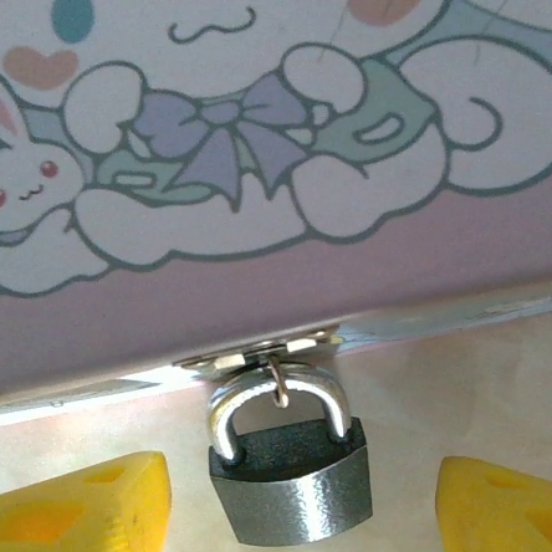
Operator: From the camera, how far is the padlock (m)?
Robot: 0.091 m, roughly.
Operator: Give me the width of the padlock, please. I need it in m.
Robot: About 0.030 m.
